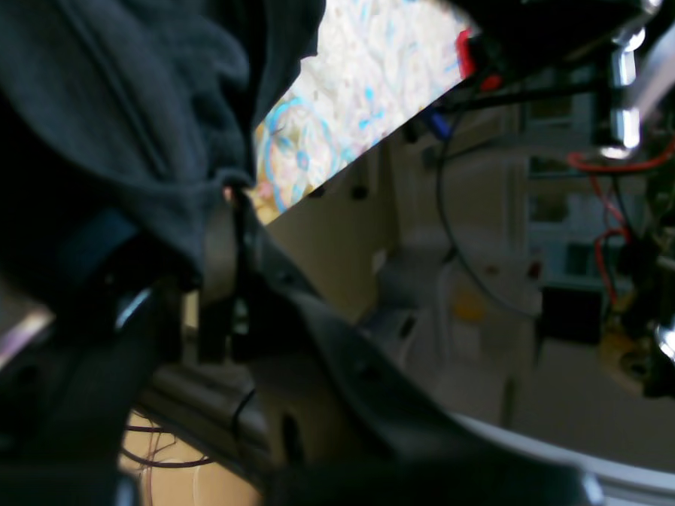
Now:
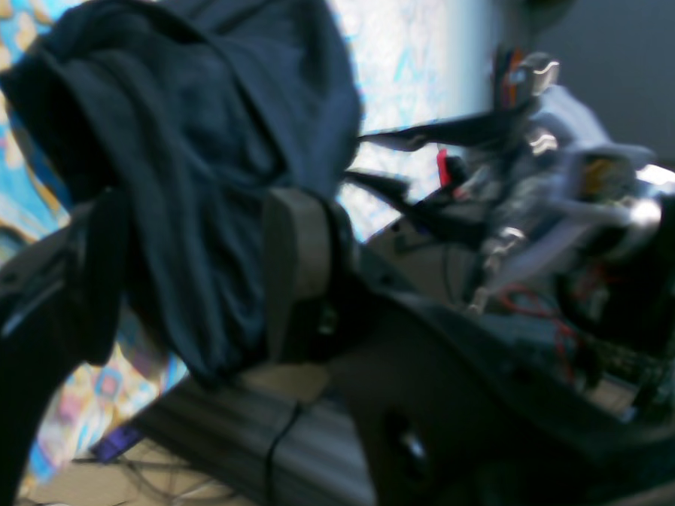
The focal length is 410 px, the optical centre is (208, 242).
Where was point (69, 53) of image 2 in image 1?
out of view
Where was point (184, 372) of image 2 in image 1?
hidden
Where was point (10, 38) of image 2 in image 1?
out of view
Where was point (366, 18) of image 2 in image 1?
out of view
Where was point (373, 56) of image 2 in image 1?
out of view
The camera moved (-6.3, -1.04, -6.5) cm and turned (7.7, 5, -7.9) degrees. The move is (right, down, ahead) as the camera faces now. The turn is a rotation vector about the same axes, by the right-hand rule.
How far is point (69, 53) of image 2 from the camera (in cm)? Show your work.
In image 1: out of view, so can't triangulate
Depth by eye ≈ 15.9 cm
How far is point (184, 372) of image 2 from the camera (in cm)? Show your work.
In image 1: hidden, so can't triangulate
Depth by eye ≈ 23.5 cm
